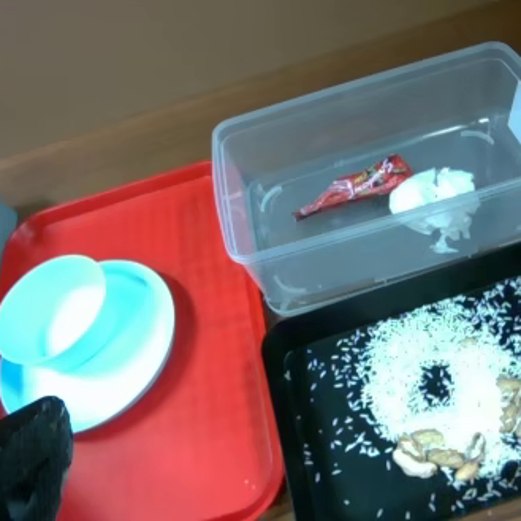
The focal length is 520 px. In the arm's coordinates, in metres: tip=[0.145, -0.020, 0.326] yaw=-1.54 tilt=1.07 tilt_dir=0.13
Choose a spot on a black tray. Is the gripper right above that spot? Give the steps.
Black tray: pixel (369, 483)
Going straight down, the gripper lands: below the picture
Offset right in the picture ≈ -0.019 m
Offset up in the picture ≈ 0.054 m
Picture right, in the arm's axes = (cos(yaw), sin(yaw)) = (cos(-1.54), sin(-1.54)) = (0.031, -1.000)
Picture up, in the arm's axes = (-sin(yaw), cos(yaw)) = (1.000, 0.031)
Move = offset right × picture right + offset up × picture up = -0.019 × (0.031, -1.000) + 0.054 × (1.000, 0.031) = (0.053, 0.021) m
Goal = tip + move = (0.145, -0.020) + (0.053, 0.021) = (0.198, 0.001) m
Distance to move = √(0.053² + 0.021²) = 0.057 m
Lined up (within 0.02 m)? 0.057 ≥ 0.02, so no
